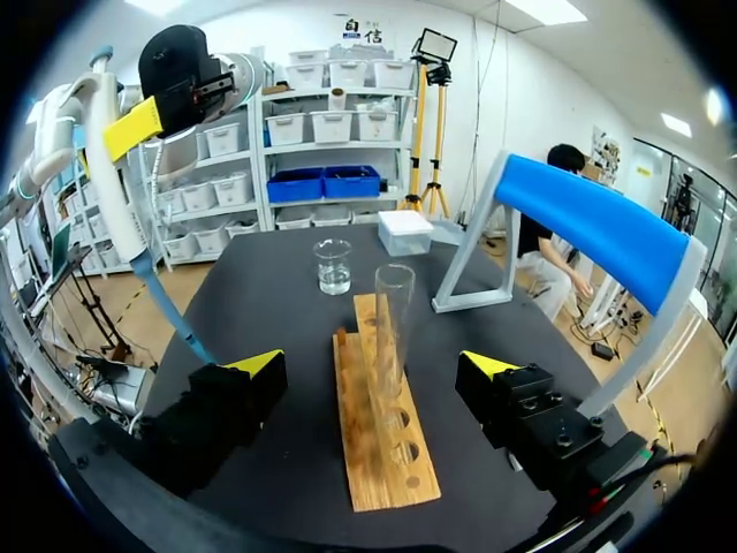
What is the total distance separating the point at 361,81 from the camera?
136.6 centimetres

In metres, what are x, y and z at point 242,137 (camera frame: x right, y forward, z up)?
(-1.035, 1.517, 1.039)

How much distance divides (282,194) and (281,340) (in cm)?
155.0

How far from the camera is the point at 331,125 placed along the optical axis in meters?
1.423

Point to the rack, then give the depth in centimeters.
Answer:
(380, 442), 14.9 centimeters

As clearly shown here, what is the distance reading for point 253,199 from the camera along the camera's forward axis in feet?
5.720

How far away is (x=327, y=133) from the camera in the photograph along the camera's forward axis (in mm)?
1462

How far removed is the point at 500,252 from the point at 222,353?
98.36 inches

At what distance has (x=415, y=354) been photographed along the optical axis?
32.5 centimetres

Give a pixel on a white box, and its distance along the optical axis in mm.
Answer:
[403,230], 529 mm

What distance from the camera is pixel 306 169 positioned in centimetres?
205.6

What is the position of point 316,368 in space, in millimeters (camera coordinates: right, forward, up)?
(-77, 302, -133)

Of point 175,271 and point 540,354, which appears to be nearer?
point 540,354

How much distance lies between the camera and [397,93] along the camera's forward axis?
141.2 centimetres

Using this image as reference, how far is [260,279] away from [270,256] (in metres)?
0.100

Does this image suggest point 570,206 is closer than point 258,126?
Yes

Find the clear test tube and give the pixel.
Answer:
(392,315)

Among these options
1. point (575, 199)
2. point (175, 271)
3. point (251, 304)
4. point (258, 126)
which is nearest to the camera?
point (575, 199)

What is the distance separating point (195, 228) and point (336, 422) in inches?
95.58

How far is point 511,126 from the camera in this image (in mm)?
2101
